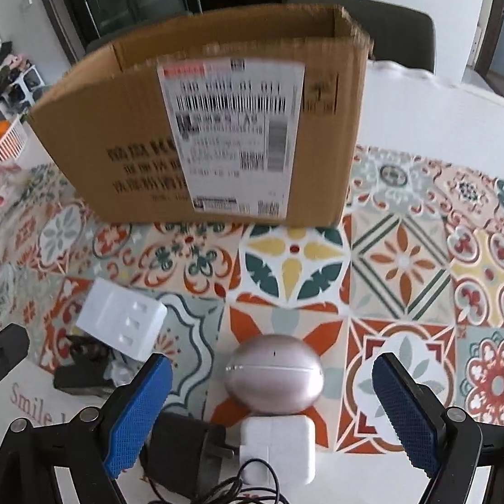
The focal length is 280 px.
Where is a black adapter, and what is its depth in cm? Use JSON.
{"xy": [181, 453], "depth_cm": 13.9}
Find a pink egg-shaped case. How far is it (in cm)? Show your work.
Pixel: (272, 373)
Edges: (225, 373), (324, 376)
Apparent size = sqrt((324 - 225)**2 + (376 - 373)**2) = 99 px
Actual size ~ 6.1 cm
Distance = focal length * actual size / apparent size = 280 * 6.1 / 99 = 17.3 cm
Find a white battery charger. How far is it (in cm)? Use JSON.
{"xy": [122, 319], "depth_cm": 19.4}
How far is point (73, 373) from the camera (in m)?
0.17
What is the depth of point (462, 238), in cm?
21.7
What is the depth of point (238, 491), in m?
0.13
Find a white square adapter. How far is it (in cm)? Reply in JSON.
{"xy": [279, 445], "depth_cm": 14.0}
